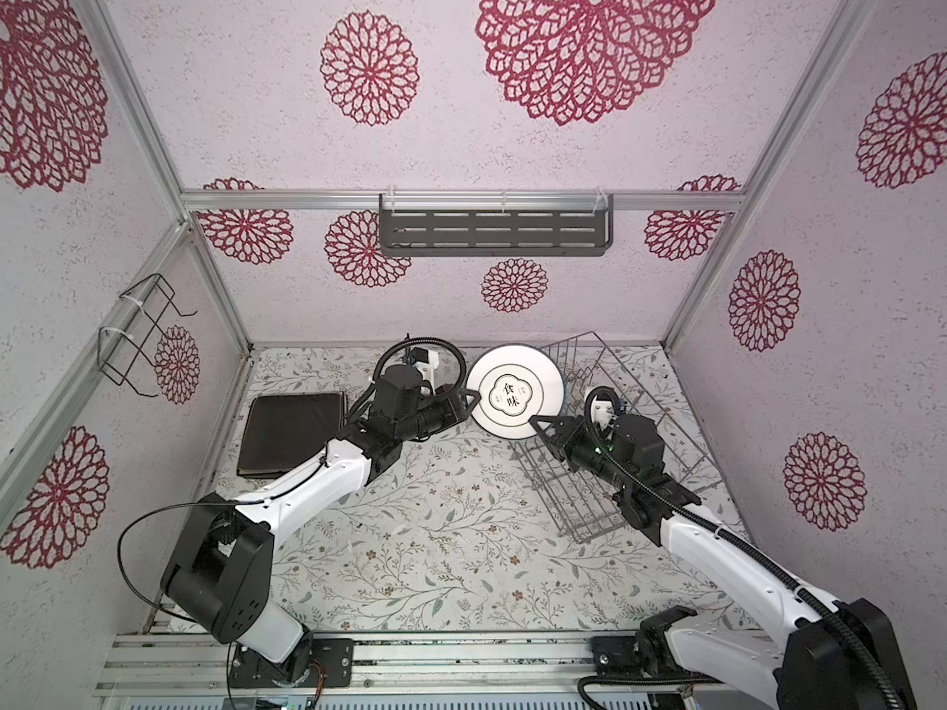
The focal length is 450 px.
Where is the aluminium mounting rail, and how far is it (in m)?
(418, 664), 0.772 m
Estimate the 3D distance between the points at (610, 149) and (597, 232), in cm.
15.7
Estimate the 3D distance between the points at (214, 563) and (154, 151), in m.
0.791
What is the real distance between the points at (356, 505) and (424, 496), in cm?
14.4
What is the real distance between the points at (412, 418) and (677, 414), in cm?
74.2
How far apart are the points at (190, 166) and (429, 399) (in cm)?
68.8
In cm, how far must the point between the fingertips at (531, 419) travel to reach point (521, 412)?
2.1
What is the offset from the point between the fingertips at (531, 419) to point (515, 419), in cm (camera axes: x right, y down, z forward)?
-2.9, 0.1, 0.5
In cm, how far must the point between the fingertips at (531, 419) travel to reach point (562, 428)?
7.3
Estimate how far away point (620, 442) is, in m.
0.627
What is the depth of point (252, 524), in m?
0.464
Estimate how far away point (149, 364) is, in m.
0.799
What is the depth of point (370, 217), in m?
0.988
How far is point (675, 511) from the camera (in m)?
0.569
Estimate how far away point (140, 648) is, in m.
0.782
